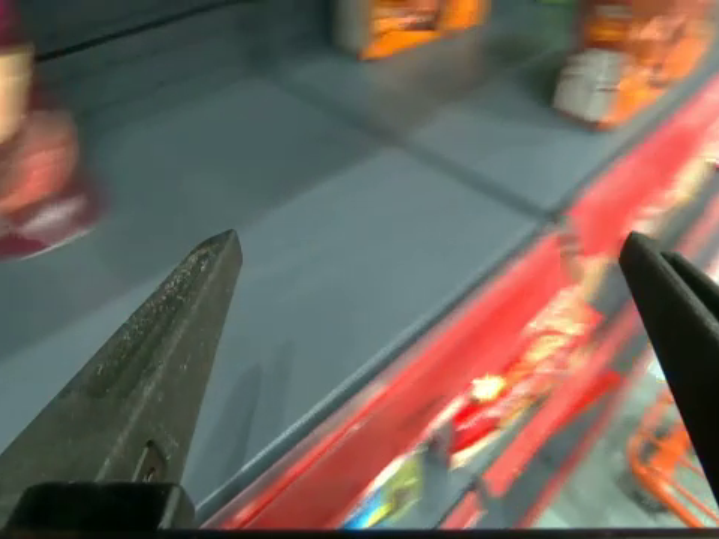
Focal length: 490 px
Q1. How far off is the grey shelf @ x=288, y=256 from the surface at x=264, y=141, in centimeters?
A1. Around 10.1 cm.

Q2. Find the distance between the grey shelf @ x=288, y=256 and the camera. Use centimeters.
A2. Approximately 25.7 cm.

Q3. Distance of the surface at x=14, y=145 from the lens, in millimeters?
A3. Close to 243 mm.

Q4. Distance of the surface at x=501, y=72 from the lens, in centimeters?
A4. It's 38.0 cm away.

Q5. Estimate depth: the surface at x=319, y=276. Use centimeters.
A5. About 24.8 cm.

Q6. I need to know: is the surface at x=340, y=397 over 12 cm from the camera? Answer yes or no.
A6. Yes.

